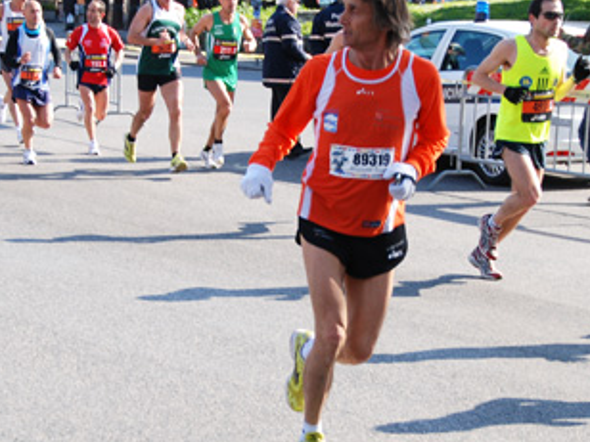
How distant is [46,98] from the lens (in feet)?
42.6

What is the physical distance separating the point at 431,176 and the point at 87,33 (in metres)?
4.52

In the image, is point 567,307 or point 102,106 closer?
point 567,307

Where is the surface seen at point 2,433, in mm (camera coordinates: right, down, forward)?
(-1251, 910, 4949)

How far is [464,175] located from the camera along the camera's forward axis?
13087 millimetres

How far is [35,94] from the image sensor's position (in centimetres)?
1281

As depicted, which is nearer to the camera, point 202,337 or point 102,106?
point 202,337

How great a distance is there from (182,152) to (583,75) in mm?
6717

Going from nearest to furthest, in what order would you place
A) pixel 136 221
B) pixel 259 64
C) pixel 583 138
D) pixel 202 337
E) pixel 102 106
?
pixel 202 337, pixel 136 221, pixel 583 138, pixel 102 106, pixel 259 64

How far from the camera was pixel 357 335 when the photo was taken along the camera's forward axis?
4608 mm

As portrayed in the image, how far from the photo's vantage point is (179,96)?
41.1 feet

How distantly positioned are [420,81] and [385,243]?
0.65 metres

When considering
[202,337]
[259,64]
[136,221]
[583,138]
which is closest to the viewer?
[202,337]

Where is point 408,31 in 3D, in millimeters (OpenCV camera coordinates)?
(439, -731, 4484)

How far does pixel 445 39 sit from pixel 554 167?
236 centimetres

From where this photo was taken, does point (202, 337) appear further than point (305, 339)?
Yes

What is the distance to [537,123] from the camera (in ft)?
26.6

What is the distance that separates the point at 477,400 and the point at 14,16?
36.5ft

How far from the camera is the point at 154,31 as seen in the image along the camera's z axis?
1246cm

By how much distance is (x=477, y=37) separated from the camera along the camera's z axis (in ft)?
43.9

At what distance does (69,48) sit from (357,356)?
1088 cm

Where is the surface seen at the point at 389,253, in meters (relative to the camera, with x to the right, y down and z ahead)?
(0.37, 0.13, 4.52)

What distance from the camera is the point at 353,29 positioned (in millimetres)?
4361
